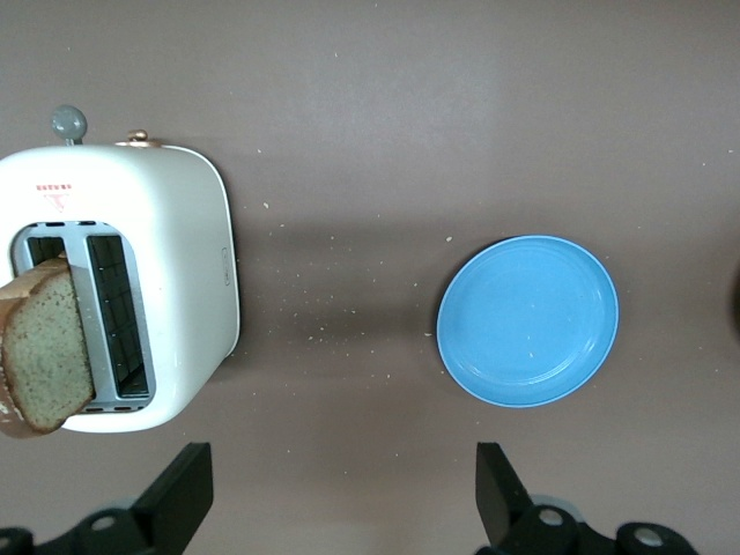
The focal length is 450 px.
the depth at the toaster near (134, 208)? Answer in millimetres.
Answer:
Approximately 308 millimetres
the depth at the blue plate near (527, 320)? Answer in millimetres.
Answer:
Approximately 502 millimetres
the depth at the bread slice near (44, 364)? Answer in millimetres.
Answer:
Approximately 295 millimetres
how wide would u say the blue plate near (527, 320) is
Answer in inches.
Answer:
Approximately 7.8 inches
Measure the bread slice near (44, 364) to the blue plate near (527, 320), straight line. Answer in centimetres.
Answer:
Approximately 44.3 centimetres
